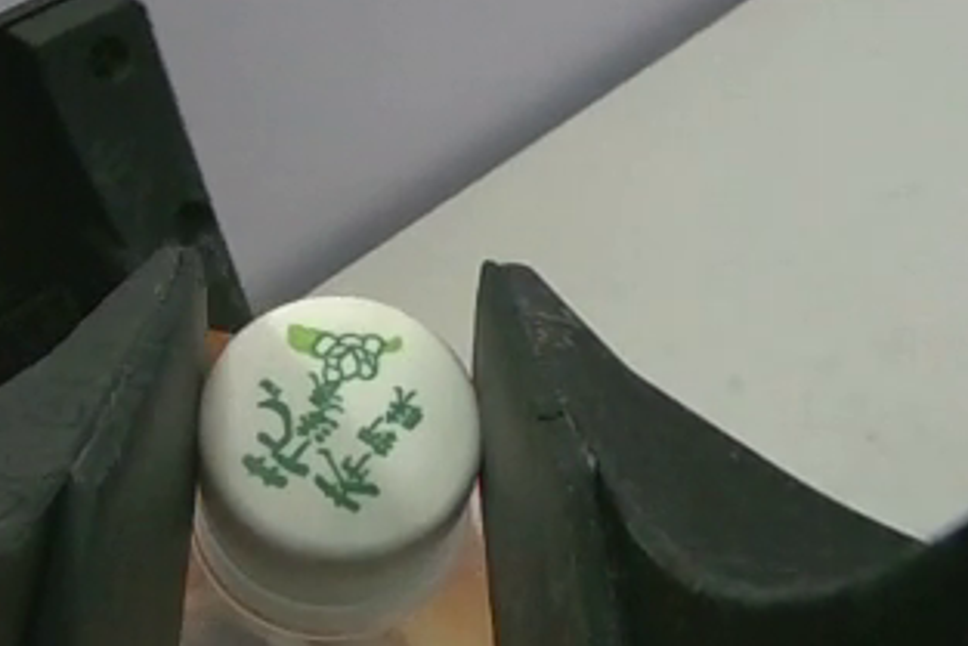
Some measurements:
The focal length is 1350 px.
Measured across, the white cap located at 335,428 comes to 3 cm.
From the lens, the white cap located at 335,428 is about 13 cm away.
